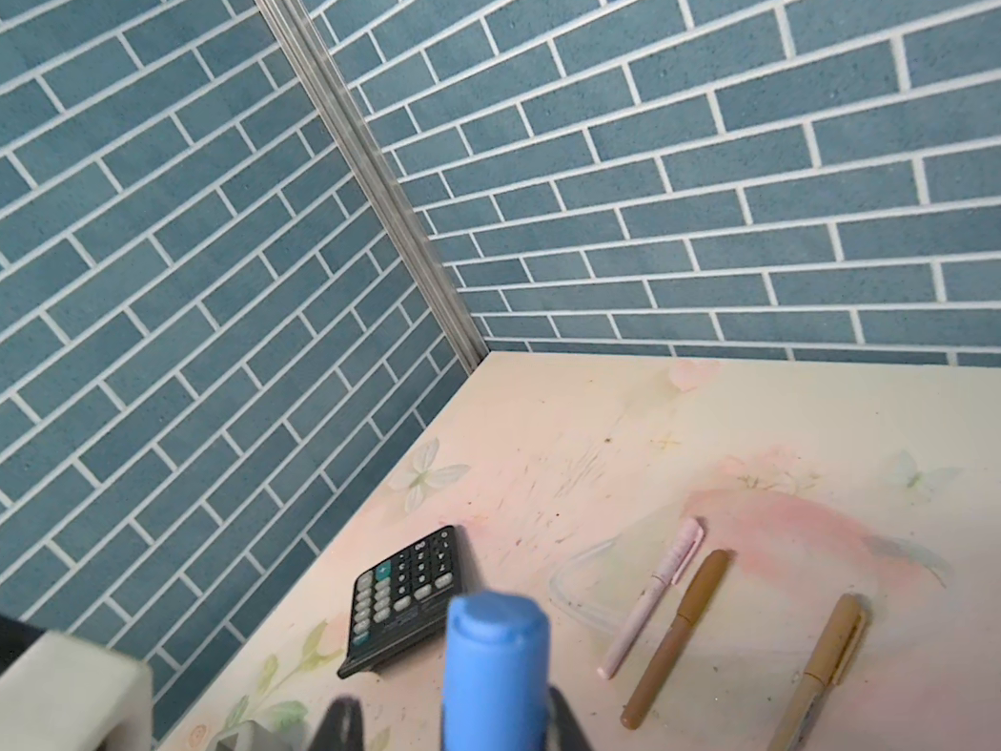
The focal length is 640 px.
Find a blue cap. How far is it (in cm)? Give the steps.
Pixel: (493, 720)
Endpoints: (442, 746), (541, 749)
Size in the image = √((541 − 442)² + (749 − 746)²) = 99 px
Physical size ≈ 1.2 cm
Depth = focal length × physical size / size in the image = 640 × 1.2 / 99 = 7.8 cm
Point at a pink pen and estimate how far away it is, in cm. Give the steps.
Pixel: (690, 533)
Endpoints: (606, 678), (699, 520)
Size in the image = √((699 − 606)² + (678 − 520)²) = 183 px
Physical size ≈ 13.7 cm
Depth = focal length × physical size / size in the image = 640 × 13.7 / 183 = 47.9 cm
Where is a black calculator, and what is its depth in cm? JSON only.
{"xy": [404, 594], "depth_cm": 59.6}
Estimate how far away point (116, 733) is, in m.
0.100
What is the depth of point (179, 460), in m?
0.707
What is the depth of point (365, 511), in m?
0.771
